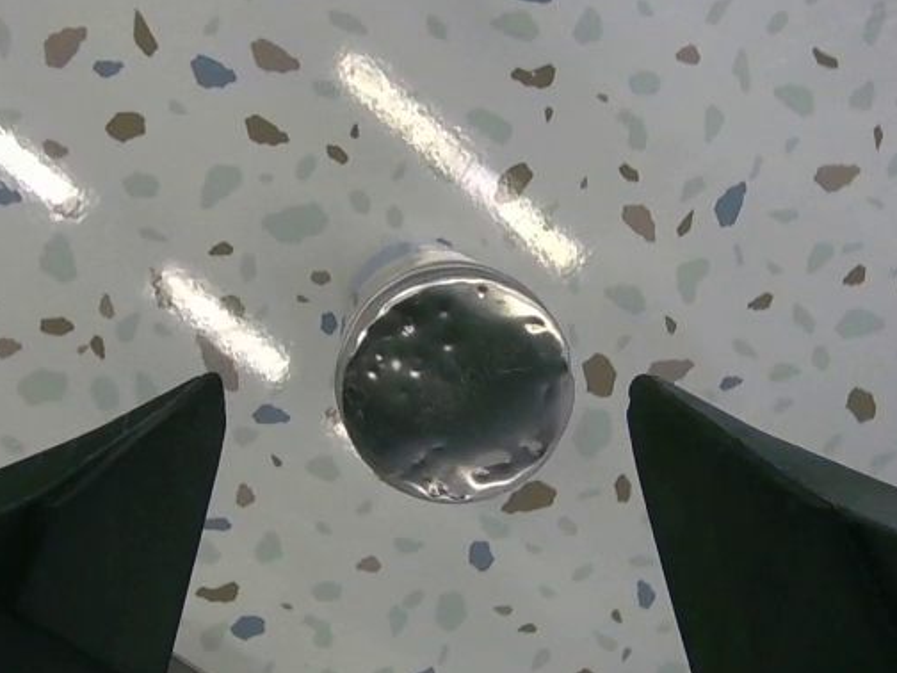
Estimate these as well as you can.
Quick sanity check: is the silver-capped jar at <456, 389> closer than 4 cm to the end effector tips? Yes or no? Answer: yes
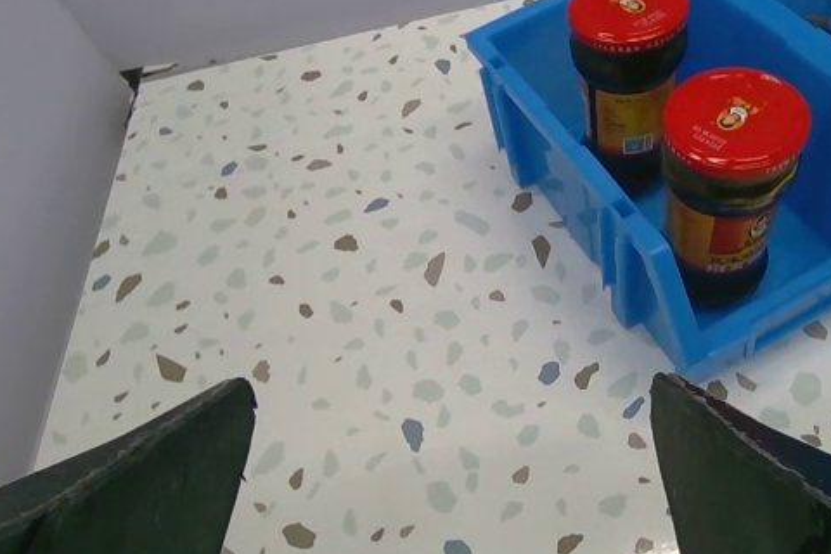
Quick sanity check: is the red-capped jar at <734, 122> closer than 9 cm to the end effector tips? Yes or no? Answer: no
